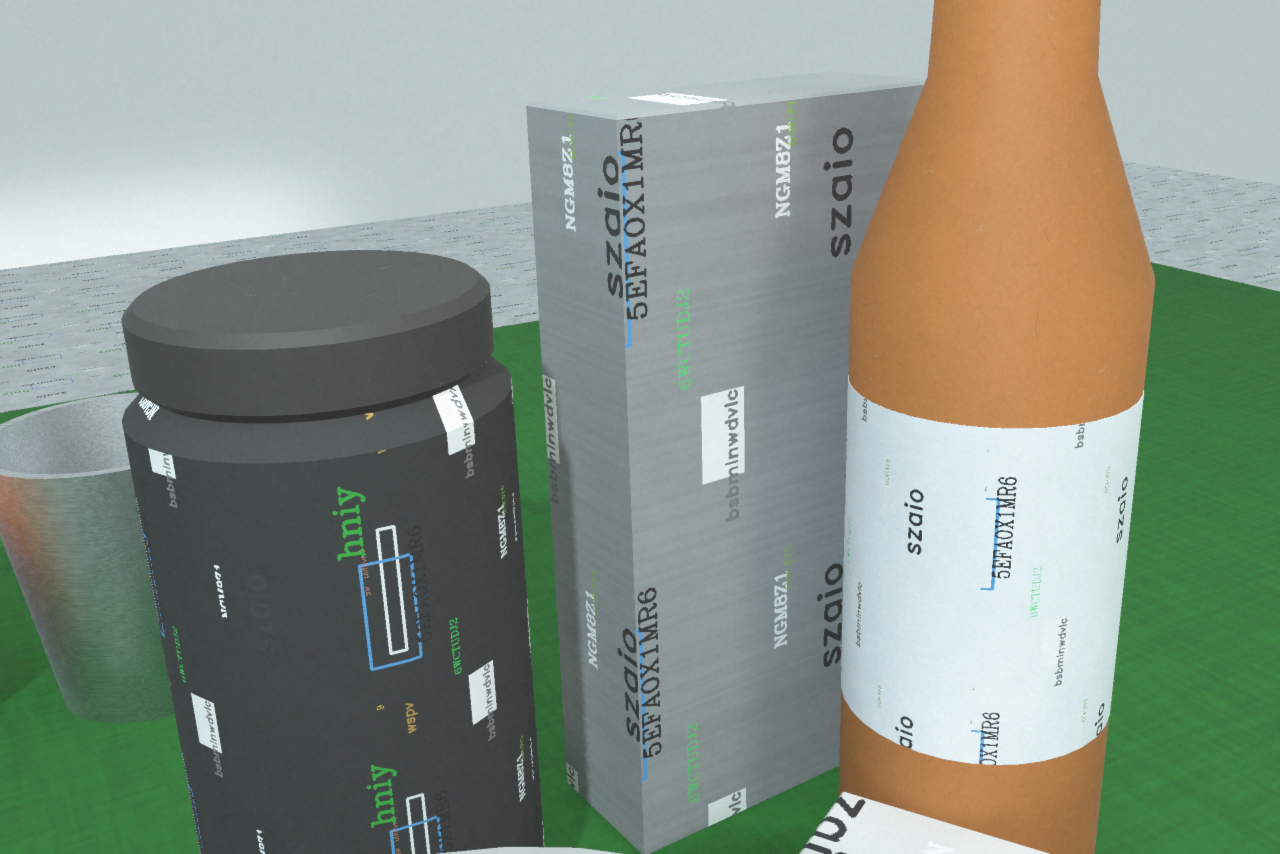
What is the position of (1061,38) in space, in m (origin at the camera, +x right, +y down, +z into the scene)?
(0.077, -0.071, 0.237)

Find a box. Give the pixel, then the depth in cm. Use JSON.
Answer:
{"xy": [702, 428], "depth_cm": 28.3}

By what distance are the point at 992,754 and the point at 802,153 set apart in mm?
133

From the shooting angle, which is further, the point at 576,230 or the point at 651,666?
the point at 651,666

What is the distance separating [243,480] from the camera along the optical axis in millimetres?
208

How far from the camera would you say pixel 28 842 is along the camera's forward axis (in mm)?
323

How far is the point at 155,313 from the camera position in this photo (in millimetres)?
218

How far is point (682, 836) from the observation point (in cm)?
31.5

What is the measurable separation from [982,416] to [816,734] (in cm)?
11.8

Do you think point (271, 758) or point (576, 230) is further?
point (576, 230)

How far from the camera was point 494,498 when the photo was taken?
232mm

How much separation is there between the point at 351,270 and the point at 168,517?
0.187ft

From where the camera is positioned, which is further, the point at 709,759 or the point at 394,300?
the point at 709,759

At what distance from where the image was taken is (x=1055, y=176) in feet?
0.785

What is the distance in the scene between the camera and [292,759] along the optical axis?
0.742ft

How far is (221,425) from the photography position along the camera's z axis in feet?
0.692

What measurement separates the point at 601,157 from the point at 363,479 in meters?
0.086

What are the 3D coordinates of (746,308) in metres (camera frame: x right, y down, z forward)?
(0.023, -0.026, 0.281)
